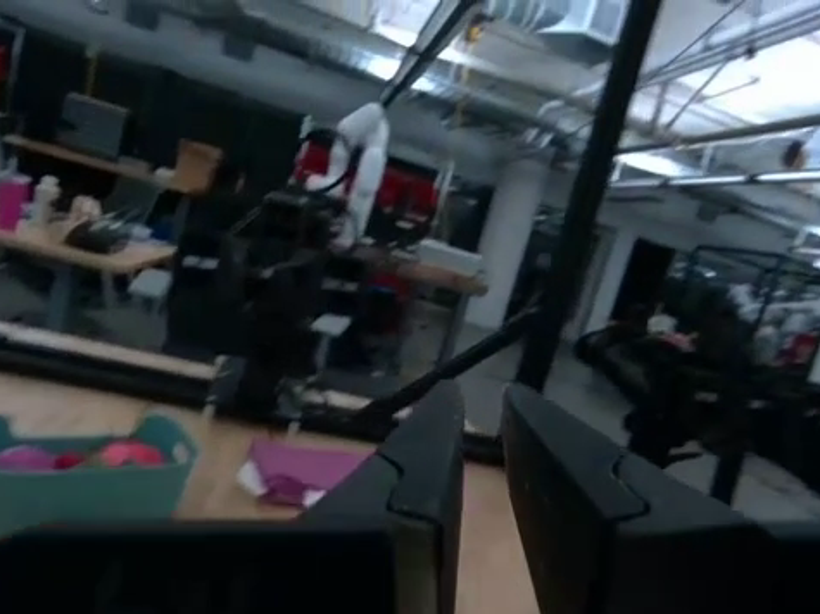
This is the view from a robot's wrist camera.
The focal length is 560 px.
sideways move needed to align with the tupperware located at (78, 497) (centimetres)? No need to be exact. Looks like 27cm to the left.
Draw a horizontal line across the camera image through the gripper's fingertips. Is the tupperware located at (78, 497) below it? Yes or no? Yes.
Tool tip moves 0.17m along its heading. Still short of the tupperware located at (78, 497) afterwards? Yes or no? yes
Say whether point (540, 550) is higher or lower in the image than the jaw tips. Point (540, 550) is lower in the image.
